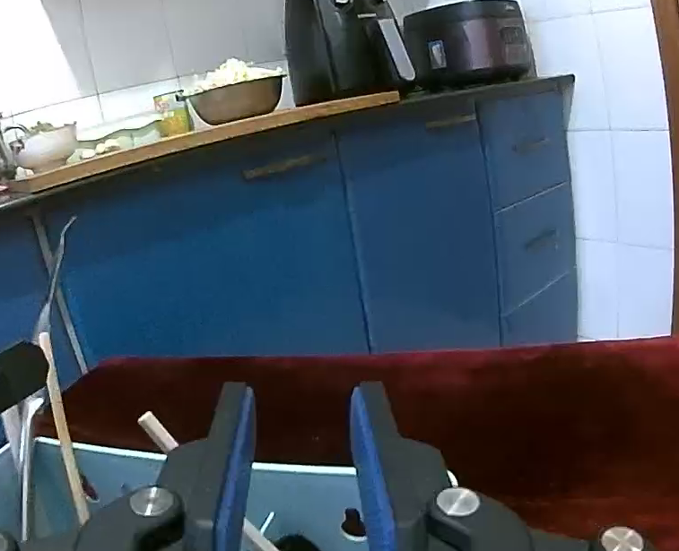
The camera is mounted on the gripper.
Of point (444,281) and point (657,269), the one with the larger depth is point (657,269).
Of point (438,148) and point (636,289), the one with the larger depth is point (636,289).
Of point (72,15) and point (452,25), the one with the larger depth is point (452,25).
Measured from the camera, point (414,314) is 102.3 cm away.
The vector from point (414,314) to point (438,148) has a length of 31.4 cm.
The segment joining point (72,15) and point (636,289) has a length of 152.0 cm.
